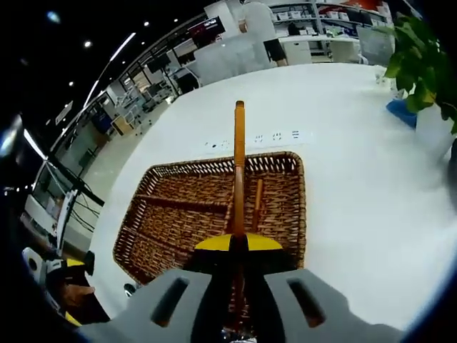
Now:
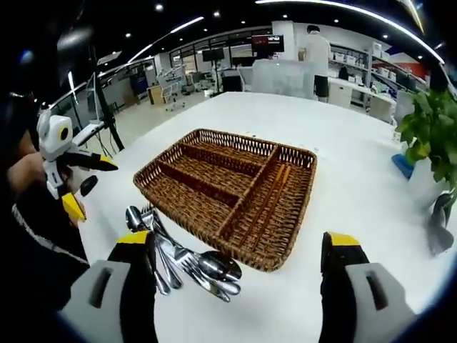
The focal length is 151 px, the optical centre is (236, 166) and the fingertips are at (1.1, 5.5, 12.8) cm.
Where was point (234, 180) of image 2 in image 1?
[206, 226]
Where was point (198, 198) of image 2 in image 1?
[177, 260]
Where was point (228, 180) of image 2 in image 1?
[199, 228]
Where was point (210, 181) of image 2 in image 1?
[181, 237]
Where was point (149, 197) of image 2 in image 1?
[135, 270]
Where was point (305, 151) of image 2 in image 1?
[281, 153]
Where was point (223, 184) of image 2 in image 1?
[196, 235]
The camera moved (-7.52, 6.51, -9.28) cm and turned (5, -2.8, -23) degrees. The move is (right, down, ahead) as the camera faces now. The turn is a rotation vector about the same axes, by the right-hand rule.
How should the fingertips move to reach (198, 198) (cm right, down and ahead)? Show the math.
In image 1: (177, 260)
Lens distortion: too large to triangulate
Estimated depth ~ 30.0 cm
Right of the camera ~ -7.8 cm
Down from the camera ~ 6.5 cm
From the fingertips = (right, down, depth) - fingertips = (-7.8, 6.5, 30.0) - (1.1, 5.5, 12.8) = (-8.9, 1.0, 17.2) cm
Would the fingertips close on that exact spot? no
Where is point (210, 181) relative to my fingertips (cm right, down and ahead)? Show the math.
In image 1: (181, 237)
Lens distortion: too large to triangulate
Estimated depth ~ 33.0 cm
Right of the camera ~ -5.9 cm
Down from the camera ~ 3.4 cm
From the fingertips = (right, down, depth) - fingertips = (-5.9, 3.4, 33.0) - (1.1, 5.5, 12.8) = (-7.0, -2.1, 20.2) cm
Would the fingertips close on that exact spot? no
